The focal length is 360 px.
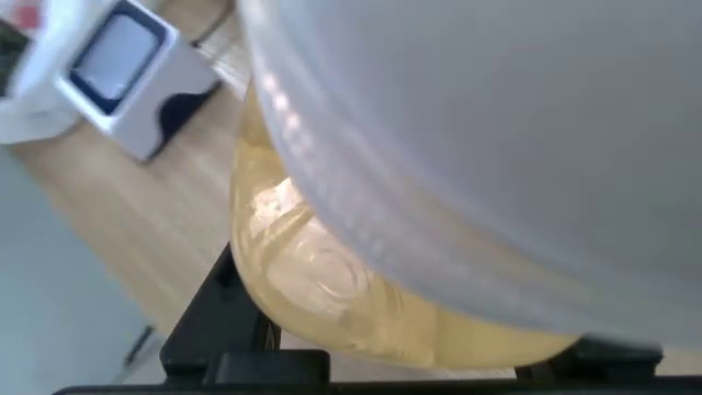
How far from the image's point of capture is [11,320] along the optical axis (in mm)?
1168

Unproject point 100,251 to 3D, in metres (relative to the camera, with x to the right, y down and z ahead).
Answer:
(-0.229, 0.053, 0.324)

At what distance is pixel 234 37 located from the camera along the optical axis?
0.373 meters

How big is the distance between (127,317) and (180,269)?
106.9cm

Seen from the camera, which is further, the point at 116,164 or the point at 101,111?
the point at 116,164

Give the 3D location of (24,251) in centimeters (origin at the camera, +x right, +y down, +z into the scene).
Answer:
(-114.3, 20.3, 124.1)

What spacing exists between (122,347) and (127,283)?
1.041m

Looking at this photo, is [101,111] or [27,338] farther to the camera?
[27,338]

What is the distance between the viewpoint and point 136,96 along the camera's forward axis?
0.291 m

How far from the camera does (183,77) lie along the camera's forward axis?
12.06 inches

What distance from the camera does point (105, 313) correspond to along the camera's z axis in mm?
1159

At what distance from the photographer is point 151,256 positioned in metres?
0.311

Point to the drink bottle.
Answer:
[329,273]

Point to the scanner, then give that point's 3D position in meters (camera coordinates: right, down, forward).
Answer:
(121, 71), at (-0.199, -0.105, 0.308)

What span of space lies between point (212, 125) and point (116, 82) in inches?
3.27

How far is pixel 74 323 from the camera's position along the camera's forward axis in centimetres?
116.4

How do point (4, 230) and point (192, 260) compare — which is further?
point (4, 230)

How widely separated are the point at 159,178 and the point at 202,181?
1.85 inches

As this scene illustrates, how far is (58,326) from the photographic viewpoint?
1166 millimetres
